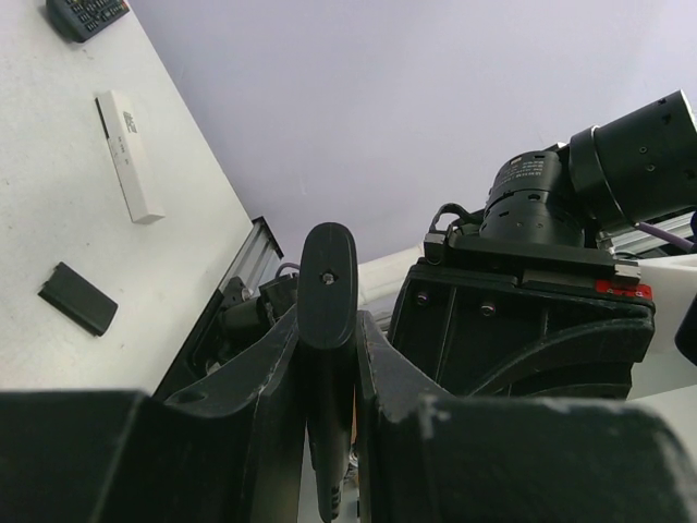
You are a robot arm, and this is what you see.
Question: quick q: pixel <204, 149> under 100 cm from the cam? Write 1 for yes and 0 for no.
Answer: 1

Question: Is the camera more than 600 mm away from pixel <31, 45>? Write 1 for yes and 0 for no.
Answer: 0

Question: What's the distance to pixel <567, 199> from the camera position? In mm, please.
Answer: about 232 mm

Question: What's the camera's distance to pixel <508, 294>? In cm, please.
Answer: about 18.2 cm

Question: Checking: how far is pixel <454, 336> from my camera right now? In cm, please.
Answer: about 18.7 cm

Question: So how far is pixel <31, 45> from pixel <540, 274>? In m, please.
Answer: about 0.507 m

